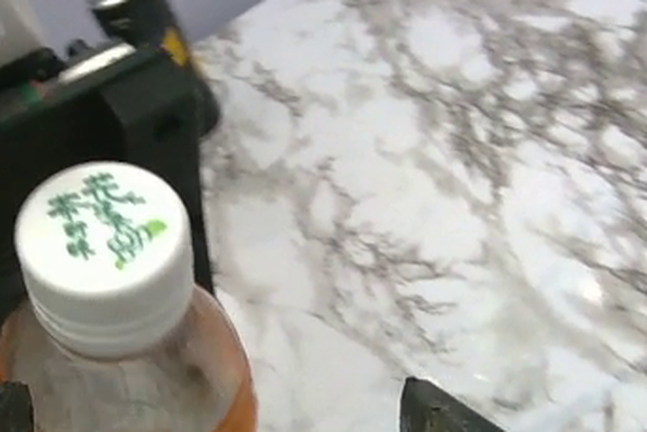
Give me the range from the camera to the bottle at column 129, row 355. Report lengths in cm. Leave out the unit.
13.7
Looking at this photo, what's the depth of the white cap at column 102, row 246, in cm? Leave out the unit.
12.3
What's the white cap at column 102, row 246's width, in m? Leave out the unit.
0.028
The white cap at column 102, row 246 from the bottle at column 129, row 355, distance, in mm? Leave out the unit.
23
